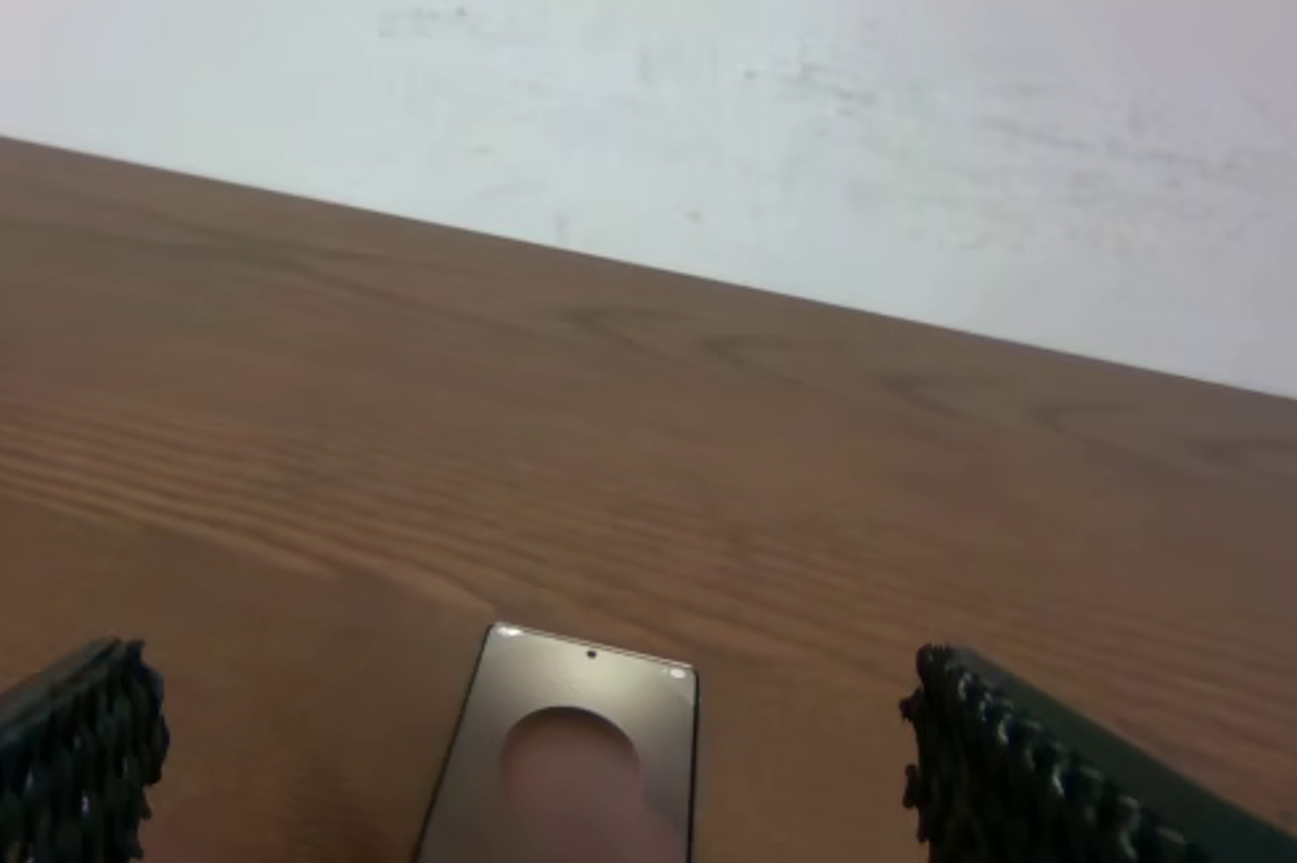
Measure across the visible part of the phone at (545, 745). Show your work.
Actual size ~ 7.9 cm
Edges: (453, 742), (694, 752)
Size in the image = sqrt((694 - 453)**2 + (752 - 742)**2) = 241 px
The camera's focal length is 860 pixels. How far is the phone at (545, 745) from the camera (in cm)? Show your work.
Depth = focal length * actual size / size in the image = 860 * 7.9 / 241 = 28.2 cm
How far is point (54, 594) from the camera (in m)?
0.295
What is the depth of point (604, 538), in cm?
36.7
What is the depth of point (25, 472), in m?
0.343
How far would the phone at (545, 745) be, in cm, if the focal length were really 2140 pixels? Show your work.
Depth = focal length * actual size / size in the image = 2140 * 7.9 / 241 = 70.1 cm
